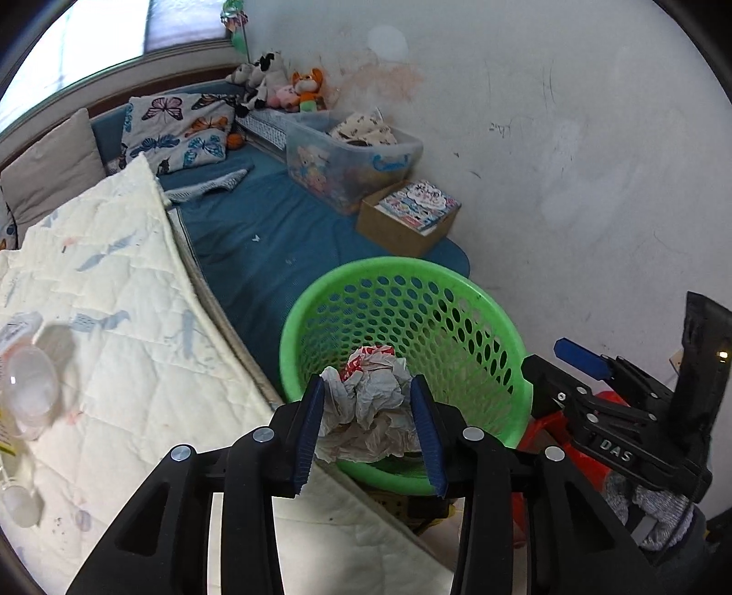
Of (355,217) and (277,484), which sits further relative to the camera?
(355,217)

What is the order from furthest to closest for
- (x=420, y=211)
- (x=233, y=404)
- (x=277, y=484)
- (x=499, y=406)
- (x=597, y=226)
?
(x=420, y=211) → (x=597, y=226) → (x=499, y=406) → (x=233, y=404) → (x=277, y=484)

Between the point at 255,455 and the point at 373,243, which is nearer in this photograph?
the point at 255,455

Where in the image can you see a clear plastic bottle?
(28, 394)

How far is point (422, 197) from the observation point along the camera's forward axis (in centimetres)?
83.0

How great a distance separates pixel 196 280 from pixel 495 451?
0.898 feet

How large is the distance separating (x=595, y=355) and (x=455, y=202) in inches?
30.01

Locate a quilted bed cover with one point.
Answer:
(115, 321)

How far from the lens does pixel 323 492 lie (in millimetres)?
148

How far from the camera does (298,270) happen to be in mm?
681

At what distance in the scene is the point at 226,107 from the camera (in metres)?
1.008

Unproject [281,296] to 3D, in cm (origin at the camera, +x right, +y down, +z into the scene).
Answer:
(-19.3, -3.5, 62.7)

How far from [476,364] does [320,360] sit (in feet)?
0.699

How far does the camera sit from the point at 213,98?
3.115 ft

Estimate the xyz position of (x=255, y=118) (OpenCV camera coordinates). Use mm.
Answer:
(-539, -942, 1063)

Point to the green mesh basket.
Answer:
(403,270)

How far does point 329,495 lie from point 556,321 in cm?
86.5

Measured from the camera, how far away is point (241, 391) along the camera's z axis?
17.7cm

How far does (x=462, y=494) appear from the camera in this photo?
0.061 m

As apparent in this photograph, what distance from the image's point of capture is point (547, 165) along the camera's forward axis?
56.1 cm
